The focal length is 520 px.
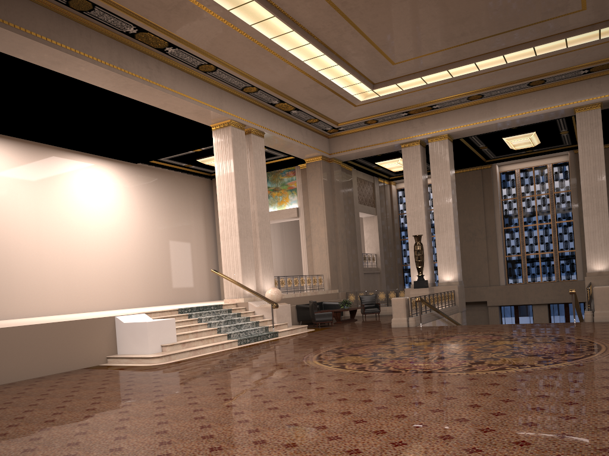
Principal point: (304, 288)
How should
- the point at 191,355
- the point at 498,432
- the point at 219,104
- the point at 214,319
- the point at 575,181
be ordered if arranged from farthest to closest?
1. the point at 575,181
2. the point at 219,104
3. the point at 214,319
4. the point at 191,355
5. the point at 498,432

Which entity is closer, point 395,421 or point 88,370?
point 395,421

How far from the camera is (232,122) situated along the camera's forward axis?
15.5m

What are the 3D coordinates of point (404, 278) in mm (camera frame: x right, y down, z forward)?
(5194, -485, 27318)

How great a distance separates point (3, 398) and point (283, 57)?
10482 mm

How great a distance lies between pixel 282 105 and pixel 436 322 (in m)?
8.51

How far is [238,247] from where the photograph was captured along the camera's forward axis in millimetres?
15455

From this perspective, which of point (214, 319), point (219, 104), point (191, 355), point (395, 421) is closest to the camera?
point (395, 421)

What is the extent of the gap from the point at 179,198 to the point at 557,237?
16.8m

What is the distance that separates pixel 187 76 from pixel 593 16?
1029cm

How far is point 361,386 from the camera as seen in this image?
21.4 ft

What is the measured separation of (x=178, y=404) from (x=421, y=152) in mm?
15696

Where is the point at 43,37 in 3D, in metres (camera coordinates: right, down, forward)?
(-5.05, -4.86, 10.13)

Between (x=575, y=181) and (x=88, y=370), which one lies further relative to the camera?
(x=575, y=181)

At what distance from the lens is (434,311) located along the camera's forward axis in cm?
1602

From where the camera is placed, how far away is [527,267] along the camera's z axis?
24.3 meters

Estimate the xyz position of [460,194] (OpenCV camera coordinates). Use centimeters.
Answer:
(745, -449, 2510)

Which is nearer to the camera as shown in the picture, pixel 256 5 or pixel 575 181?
pixel 256 5

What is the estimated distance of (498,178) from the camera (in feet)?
80.3

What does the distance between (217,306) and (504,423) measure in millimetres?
11132

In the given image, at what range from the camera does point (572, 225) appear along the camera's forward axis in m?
23.4

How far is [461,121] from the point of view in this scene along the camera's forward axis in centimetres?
1825

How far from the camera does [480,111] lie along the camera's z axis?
17931 millimetres
